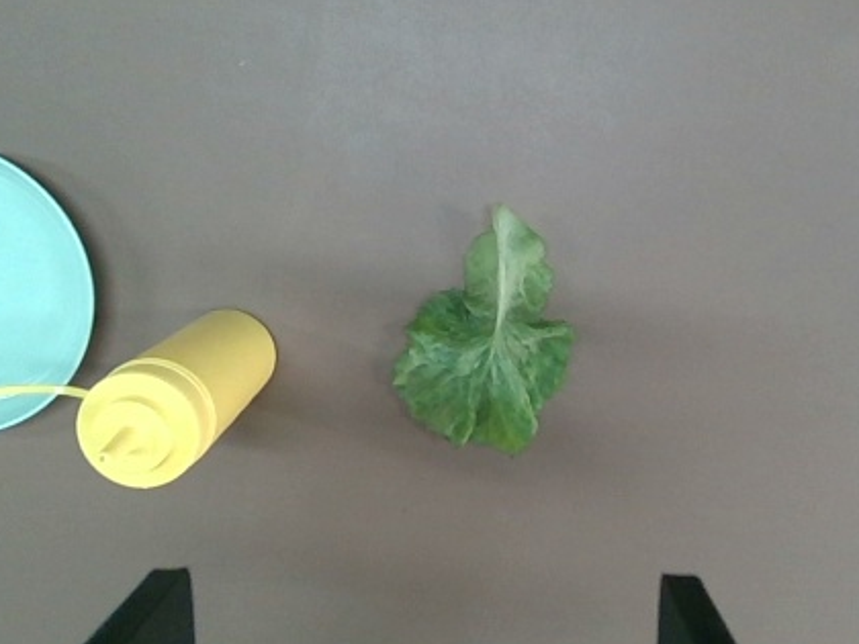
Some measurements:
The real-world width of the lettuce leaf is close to 109 mm.
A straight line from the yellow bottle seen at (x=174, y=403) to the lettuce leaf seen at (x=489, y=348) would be 217 mm long.
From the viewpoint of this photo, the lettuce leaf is 544 mm away.
